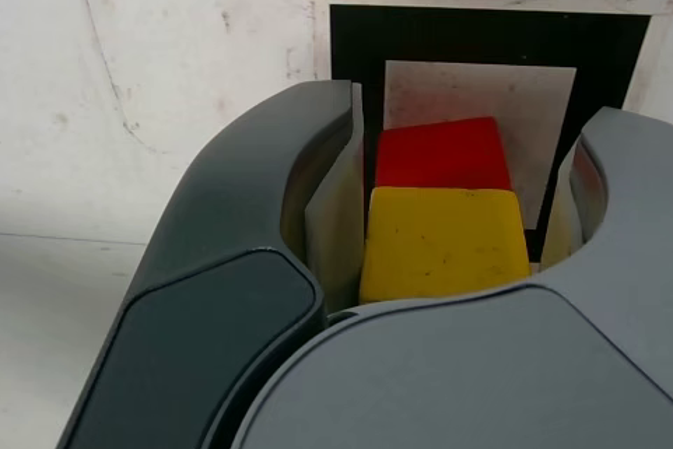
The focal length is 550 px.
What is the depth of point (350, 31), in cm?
17.4
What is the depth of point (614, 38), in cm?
16.8
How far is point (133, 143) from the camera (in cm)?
20.8
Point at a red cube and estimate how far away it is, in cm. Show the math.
Location: (461, 154)
Opposite edges: (378, 153), (503, 153)
Span in pixels = 503 - 378 = 125 px
True span ≈ 4.0 cm
Depth = focal length × true span / span in pixels = 550 × 4.0 / 125 = 17.6 cm
